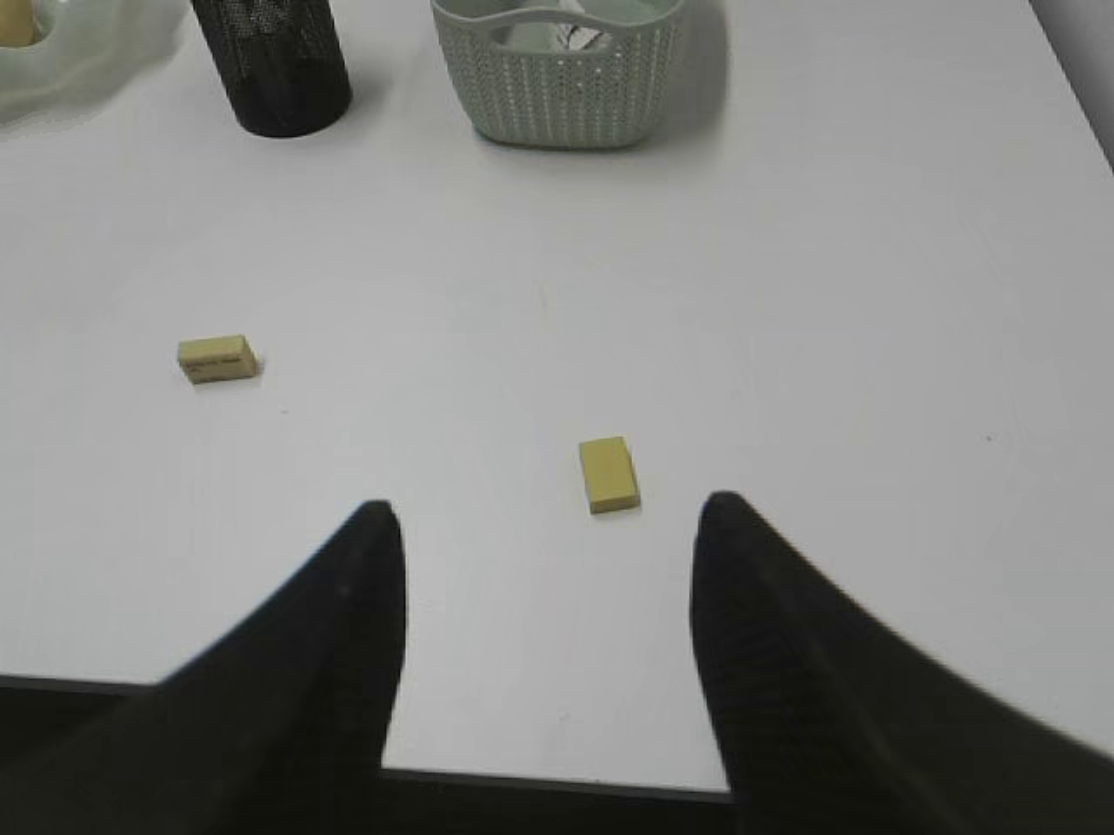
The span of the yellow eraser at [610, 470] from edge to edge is 21 mm.
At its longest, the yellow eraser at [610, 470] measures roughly 33 mm.
